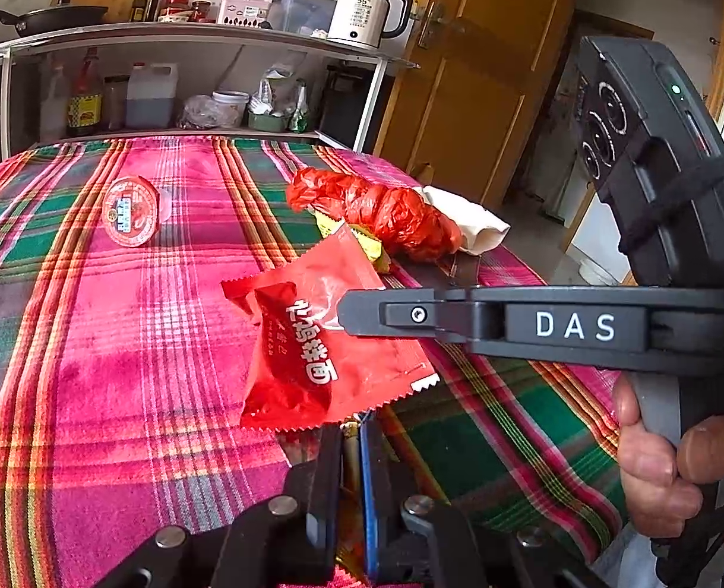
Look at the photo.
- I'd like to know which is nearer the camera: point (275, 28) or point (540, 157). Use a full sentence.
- Out of point (275, 28) and point (540, 157), closest to the camera is point (275, 28).
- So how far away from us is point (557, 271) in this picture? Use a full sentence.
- In this image, the depth of point (557, 271) is roughly 2.02 m.
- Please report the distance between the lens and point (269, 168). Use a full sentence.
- Point (269, 168) is at a depth of 0.39 m.
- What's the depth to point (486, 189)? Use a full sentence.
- The depth at point (486, 189) is 1.58 m.
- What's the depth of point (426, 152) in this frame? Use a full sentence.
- Seen from the camera, point (426, 152) lies at a depth of 1.28 m.
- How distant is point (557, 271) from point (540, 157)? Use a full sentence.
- The segment joining point (540, 157) and point (557, 271) has a length of 1.53 m.
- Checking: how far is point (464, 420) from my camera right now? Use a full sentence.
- By my estimate, point (464, 420) is 0.16 m from the camera.
